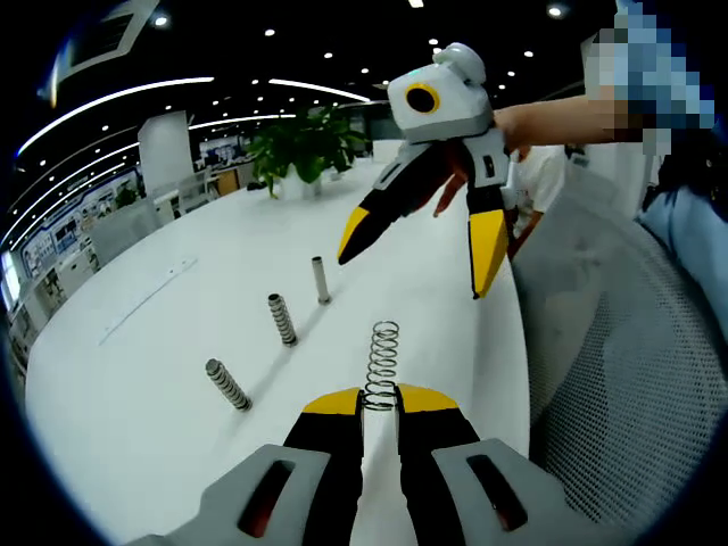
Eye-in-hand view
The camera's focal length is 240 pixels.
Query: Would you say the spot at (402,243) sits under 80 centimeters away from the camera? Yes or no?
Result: Yes.
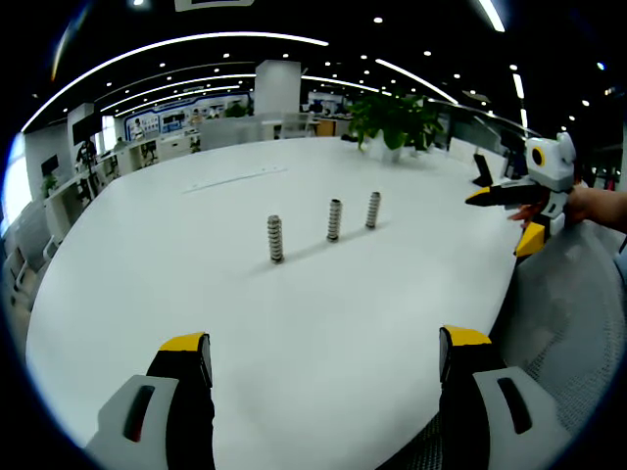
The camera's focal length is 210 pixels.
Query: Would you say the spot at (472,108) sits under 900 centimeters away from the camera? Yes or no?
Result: Yes.
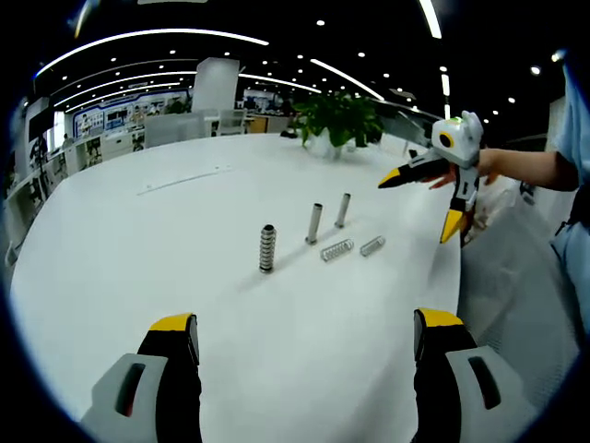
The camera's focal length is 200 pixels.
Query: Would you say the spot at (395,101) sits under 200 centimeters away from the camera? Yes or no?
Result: No.
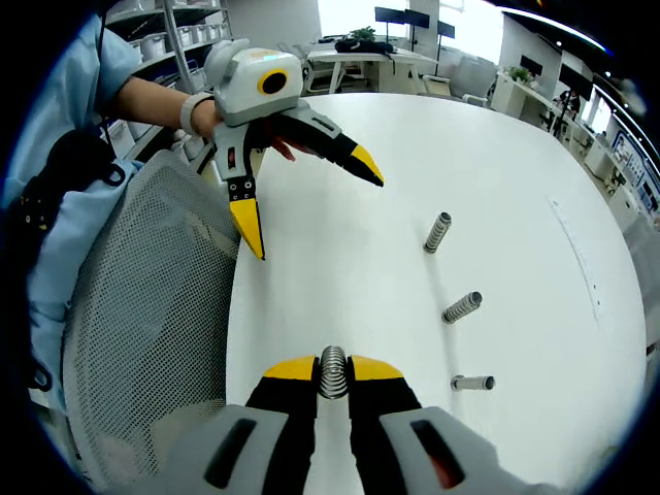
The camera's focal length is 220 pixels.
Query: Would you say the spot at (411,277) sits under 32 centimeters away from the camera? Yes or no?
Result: Yes.
